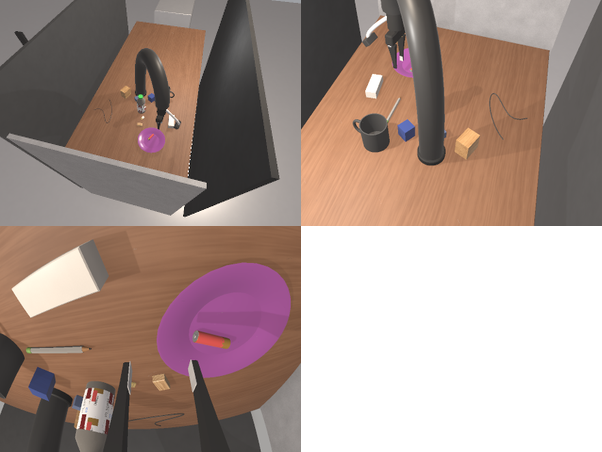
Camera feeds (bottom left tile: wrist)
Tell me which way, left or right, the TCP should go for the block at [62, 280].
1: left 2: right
1
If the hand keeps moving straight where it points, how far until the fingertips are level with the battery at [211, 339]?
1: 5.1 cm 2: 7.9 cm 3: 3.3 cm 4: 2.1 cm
1
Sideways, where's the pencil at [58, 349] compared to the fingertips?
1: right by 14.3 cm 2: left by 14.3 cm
2
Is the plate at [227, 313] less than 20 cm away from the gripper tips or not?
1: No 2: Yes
2
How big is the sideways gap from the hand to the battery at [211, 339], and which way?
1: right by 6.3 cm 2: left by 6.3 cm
1
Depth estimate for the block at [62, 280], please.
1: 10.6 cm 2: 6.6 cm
1
